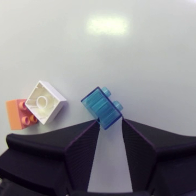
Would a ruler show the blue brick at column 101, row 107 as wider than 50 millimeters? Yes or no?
No.
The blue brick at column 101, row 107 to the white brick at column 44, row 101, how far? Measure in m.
0.061 meters.
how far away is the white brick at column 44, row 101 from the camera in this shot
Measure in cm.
11.1 centimeters.
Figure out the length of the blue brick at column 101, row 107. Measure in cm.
3.1 centimeters.
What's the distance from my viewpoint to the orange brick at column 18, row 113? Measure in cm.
9.8 centimeters.
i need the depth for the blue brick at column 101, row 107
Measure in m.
0.097 meters.
